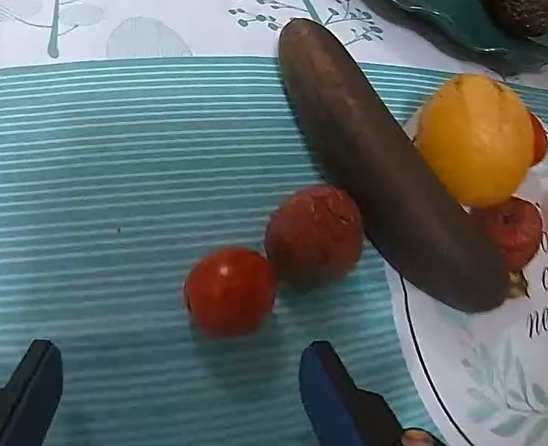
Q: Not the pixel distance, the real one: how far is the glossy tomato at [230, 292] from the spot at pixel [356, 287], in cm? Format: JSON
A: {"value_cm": 5.8}
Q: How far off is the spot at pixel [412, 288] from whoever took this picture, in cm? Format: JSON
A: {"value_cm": 17.2}
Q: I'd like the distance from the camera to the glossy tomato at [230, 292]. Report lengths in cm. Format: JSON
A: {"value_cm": 12.5}
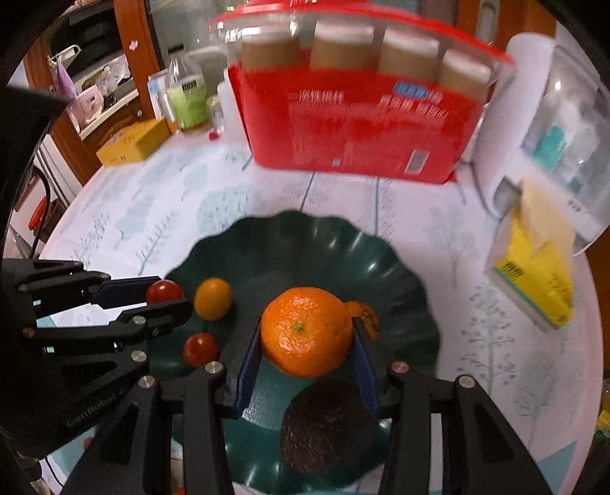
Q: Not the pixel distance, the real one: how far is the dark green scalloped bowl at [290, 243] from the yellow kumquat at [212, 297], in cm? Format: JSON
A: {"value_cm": 8.7}
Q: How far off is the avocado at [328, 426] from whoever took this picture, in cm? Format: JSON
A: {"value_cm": 10.2}
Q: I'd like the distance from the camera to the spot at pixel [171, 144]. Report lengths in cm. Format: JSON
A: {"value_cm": 36.7}
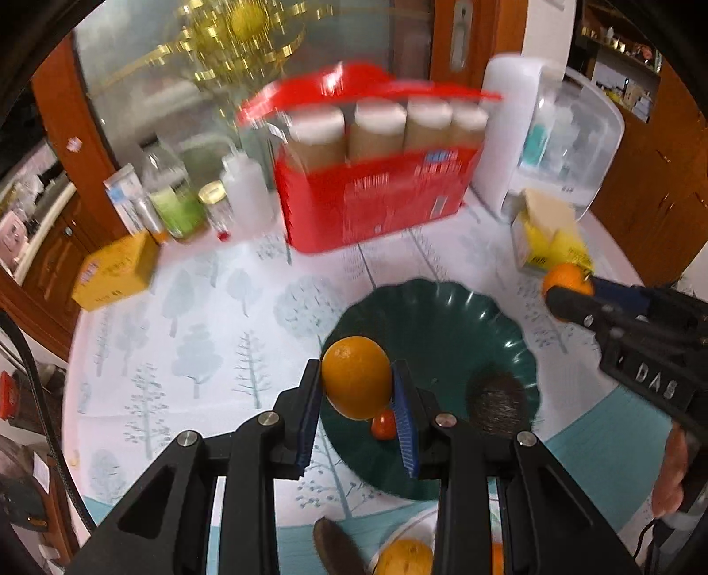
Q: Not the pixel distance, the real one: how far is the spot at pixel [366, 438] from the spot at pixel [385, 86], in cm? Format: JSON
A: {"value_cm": 35.4}
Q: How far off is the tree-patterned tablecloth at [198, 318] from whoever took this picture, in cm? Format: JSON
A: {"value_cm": 32.1}
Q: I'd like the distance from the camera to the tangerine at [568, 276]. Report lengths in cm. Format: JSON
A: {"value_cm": 12.4}
